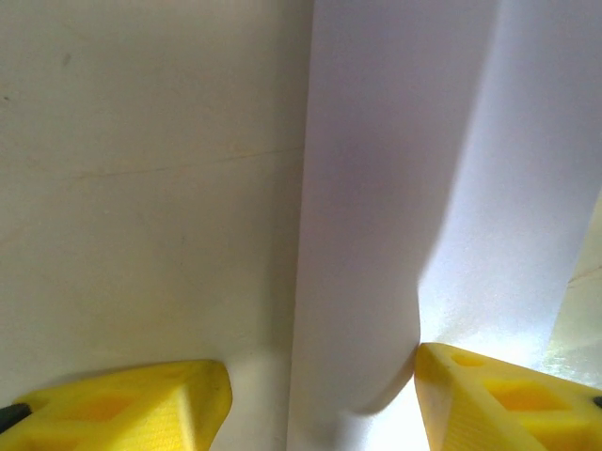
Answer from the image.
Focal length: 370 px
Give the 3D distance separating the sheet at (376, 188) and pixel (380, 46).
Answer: Around 27 millimetres.
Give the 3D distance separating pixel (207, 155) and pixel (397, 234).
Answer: Around 44 millimetres.
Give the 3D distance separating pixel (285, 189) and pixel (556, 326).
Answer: Around 103 millimetres.
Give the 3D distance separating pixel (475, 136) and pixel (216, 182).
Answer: Around 56 millimetres.
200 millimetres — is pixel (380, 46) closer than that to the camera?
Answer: Yep.
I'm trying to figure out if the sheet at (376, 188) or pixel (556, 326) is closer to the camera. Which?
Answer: The sheet at (376, 188).
